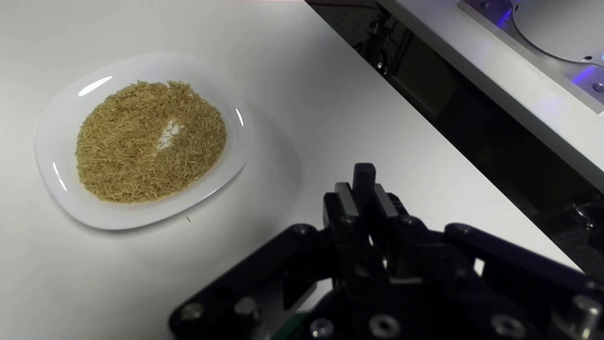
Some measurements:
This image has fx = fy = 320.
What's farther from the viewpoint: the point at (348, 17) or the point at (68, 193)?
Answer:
the point at (348, 17)
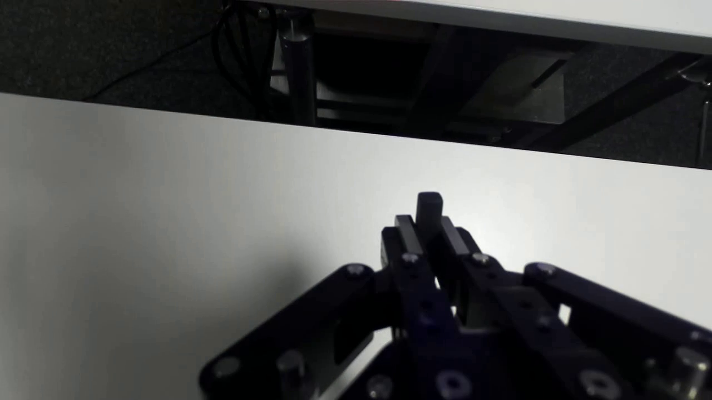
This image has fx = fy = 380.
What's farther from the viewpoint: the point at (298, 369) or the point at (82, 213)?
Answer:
the point at (82, 213)
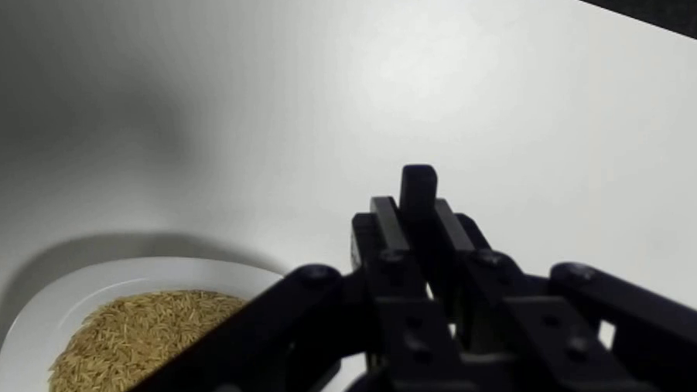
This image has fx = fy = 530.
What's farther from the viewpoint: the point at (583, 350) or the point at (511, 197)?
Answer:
the point at (511, 197)
